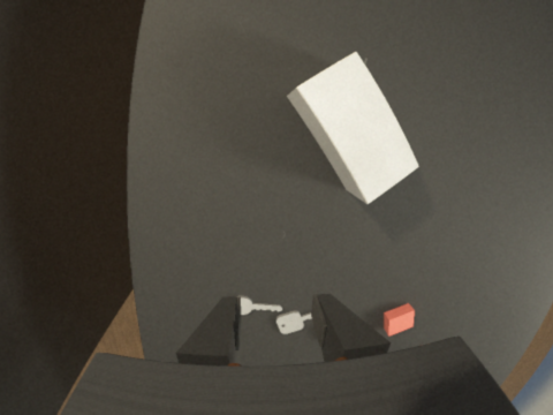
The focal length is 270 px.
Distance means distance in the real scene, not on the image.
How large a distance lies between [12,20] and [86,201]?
51.8cm

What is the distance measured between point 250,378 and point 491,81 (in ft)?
1.101

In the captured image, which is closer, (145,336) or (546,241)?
(145,336)

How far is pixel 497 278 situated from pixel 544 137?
0.203m

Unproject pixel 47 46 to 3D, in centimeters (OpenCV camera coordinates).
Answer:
(-45.7, -33.3, 34.6)

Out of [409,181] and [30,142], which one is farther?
[30,142]

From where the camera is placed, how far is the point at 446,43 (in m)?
0.197

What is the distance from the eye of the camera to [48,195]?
45.5cm

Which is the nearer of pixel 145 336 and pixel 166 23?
pixel 166 23

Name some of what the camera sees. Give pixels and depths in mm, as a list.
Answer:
- box [355, 128]: 168 mm
- block [399, 319]: 260 mm
- key [292, 322]: 258 mm

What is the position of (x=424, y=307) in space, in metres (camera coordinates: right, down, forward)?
(0.177, 0.117, 0.278)

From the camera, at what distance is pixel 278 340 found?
26.8 cm

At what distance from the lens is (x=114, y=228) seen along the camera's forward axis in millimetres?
828

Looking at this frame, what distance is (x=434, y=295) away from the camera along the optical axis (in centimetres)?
27.5

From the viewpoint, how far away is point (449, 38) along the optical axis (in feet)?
0.642

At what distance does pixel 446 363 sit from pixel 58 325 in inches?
30.03

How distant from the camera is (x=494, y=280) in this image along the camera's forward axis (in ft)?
0.935

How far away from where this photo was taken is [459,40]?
0.645ft
